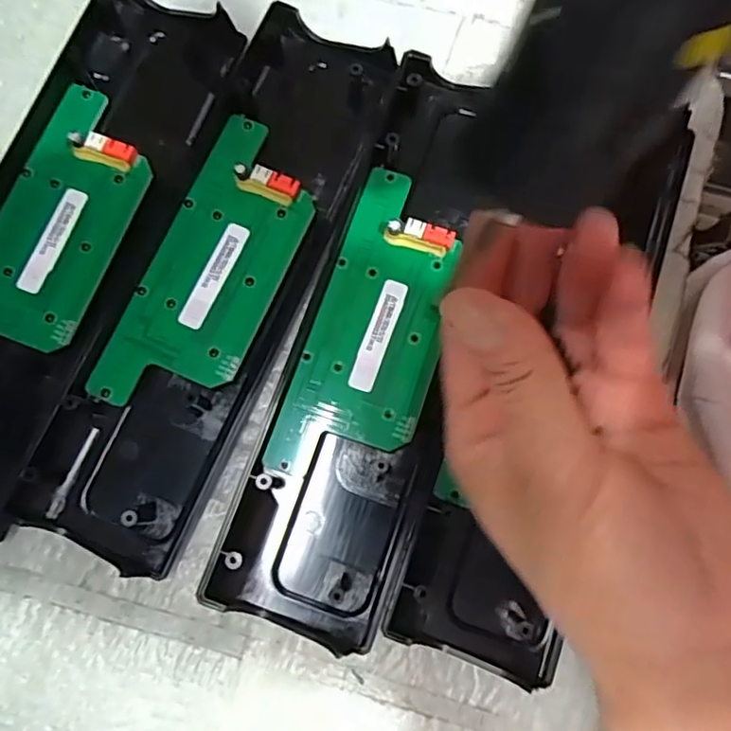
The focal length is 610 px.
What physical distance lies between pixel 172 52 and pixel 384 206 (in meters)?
0.129

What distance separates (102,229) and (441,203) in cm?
15.0

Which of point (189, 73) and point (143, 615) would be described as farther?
point (189, 73)

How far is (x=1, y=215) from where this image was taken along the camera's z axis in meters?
0.267

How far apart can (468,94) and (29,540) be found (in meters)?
0.275

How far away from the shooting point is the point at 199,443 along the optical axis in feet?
0.830

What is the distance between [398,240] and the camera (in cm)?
26.2

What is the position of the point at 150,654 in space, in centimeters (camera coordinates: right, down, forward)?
(-8.5, 11.4, 23.9)

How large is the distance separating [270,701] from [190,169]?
0.226 meters

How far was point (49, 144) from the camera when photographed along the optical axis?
27.2cm

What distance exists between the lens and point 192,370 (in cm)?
25.3

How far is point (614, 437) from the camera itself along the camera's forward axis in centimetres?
18.2

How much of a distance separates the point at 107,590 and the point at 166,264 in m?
0.136

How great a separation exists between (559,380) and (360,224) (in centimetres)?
14.5

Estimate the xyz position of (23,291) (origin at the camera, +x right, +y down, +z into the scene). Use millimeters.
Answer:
(-145, -32, 257)

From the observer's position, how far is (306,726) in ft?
0.774

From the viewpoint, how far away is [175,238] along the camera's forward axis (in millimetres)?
264

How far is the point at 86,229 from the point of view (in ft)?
0.868

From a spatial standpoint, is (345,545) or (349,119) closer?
(345,545)

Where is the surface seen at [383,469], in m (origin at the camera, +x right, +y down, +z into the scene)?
(0.007, 0.043, 0.251)
